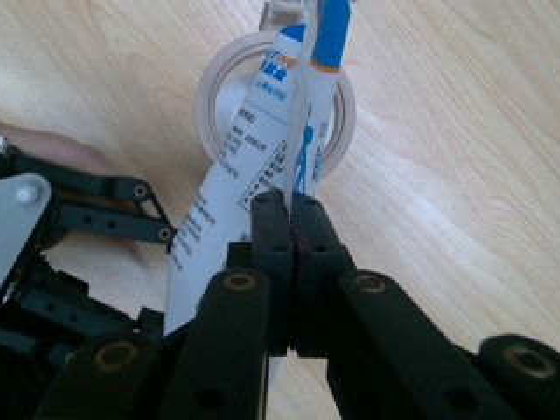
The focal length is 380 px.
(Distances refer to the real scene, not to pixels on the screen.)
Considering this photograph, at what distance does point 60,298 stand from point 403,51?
0.278m

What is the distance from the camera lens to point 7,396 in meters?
0.267

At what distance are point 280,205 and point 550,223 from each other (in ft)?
0.965

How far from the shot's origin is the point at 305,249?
3.27 inches

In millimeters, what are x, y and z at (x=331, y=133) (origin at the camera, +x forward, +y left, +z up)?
(192, -25, 38)

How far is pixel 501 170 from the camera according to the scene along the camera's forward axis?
0.307 metres

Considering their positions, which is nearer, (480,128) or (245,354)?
(245,354)

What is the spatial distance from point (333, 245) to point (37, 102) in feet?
0.847

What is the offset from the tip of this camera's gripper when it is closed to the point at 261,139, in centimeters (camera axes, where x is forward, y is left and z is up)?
(2.4, 0.7, 3.2)

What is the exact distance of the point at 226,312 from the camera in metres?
0.064

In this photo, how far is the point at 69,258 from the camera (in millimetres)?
259

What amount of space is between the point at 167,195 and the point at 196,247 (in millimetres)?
128

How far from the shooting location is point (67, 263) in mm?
259

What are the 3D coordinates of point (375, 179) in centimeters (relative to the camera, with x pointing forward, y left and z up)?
(29.1, -7.1, 2.3)

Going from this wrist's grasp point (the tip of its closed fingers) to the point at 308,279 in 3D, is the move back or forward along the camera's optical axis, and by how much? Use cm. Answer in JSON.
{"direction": "back", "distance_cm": 3.1}

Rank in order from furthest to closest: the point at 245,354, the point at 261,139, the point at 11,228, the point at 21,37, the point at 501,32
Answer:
1. the point at 501,32
2. the point at 21,37
3. the point at 261,139
4. the point at 11,228
5. the point at 245,354

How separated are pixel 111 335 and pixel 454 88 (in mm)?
309

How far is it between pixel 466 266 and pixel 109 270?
0.269 meters

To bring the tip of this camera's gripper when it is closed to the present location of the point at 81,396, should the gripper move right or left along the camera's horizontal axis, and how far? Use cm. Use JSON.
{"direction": "left", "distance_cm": 2.6}

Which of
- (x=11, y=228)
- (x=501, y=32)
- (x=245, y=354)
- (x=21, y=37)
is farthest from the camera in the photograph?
(x=501, y=32)

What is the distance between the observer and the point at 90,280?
0.855ft

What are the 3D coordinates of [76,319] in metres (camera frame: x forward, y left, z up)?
(0.160, 0.089, -0.048)

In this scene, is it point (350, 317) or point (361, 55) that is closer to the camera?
point (350, 317)

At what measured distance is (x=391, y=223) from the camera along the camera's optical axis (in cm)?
29.5

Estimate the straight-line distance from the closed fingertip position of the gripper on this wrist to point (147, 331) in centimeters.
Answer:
10.1

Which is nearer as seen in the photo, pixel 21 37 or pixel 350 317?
pixel 350 317

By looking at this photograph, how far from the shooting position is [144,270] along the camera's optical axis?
267mm
